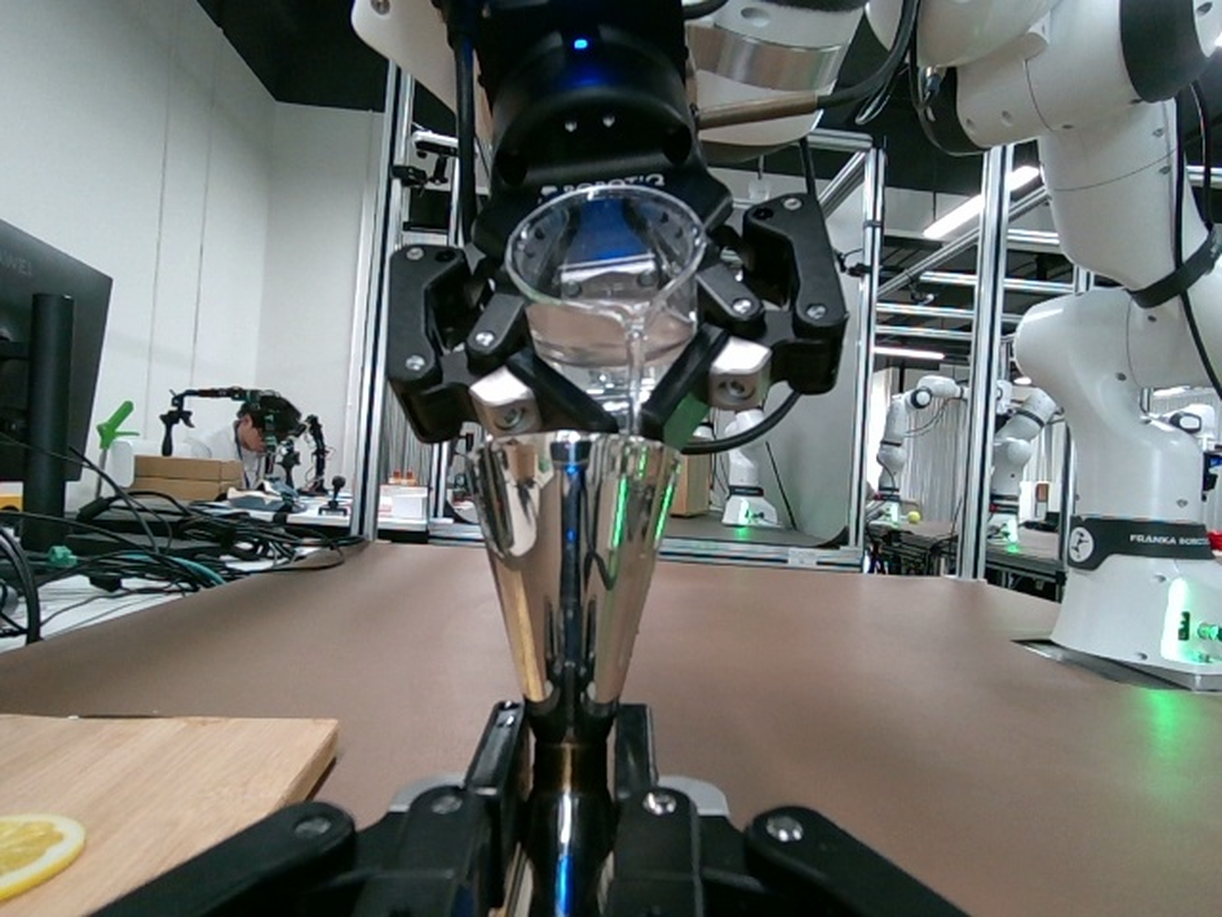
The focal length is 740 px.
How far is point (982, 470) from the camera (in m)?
1.46
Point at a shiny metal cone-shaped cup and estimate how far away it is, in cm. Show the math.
Pixel: (575, 505)
Endpoints: (564, 705), (575, 434)
Span in the image = √((575 − 564)² + (705 − 434)²) = 271 px
Real span ≈ 4.9 cm
Distance from the camera = focal length × real span / span in the image = 740 × 4.9 / 271 = 13.4 cm
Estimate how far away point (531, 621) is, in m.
0.13
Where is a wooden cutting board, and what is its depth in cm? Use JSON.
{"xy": [155, 788], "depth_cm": 30.4}
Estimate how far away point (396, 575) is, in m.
1.03
